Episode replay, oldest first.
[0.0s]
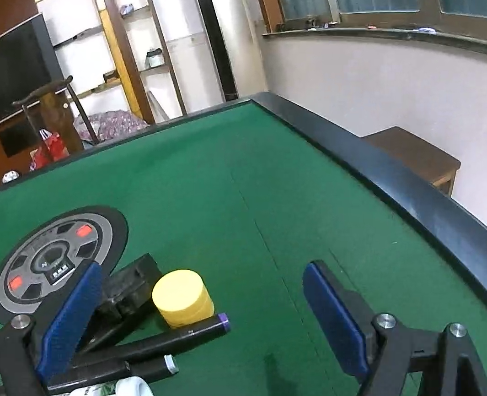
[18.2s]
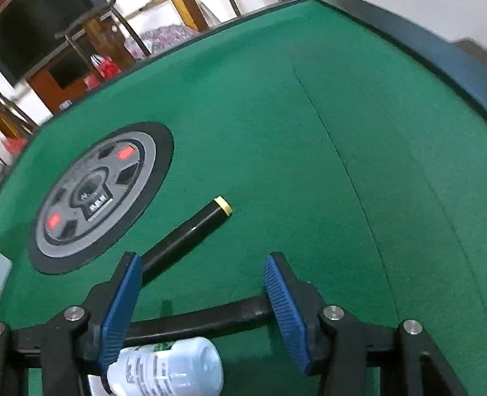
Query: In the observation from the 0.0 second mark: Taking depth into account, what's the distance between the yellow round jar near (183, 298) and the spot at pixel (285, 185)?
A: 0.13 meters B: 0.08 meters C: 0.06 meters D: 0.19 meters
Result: D
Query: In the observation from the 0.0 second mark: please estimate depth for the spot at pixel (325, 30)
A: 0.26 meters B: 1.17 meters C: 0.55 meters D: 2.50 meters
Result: B
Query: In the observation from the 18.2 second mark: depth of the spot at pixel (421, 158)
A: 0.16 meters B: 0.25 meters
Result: A
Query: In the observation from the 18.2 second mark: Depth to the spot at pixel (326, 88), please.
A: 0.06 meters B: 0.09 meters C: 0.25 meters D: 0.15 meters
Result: C
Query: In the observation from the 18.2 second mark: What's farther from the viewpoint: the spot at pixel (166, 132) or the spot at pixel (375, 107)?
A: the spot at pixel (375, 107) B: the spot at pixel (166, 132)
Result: B
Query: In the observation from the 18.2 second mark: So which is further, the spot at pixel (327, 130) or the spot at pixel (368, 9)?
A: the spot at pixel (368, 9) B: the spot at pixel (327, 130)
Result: A
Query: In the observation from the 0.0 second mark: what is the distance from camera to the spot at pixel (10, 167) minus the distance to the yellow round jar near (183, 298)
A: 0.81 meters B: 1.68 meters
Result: B
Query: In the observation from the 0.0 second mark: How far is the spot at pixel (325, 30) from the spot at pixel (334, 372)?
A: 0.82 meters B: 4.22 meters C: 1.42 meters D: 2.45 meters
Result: C
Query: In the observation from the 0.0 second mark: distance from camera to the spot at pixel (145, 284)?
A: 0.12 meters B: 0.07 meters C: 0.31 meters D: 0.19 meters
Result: D
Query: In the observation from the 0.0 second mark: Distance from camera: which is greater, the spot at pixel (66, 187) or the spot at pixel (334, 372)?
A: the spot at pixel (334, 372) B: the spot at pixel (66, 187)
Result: B
